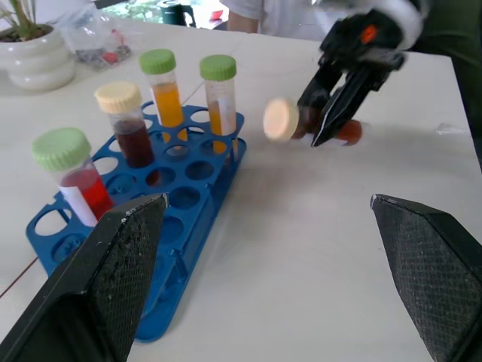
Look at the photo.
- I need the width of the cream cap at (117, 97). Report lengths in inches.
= 1.3
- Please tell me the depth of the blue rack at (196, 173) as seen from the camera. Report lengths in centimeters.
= 28.9
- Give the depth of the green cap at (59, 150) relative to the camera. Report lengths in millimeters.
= 193
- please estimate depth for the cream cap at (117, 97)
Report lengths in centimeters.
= 23.7
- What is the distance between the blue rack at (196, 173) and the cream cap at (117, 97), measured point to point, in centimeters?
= 9.6
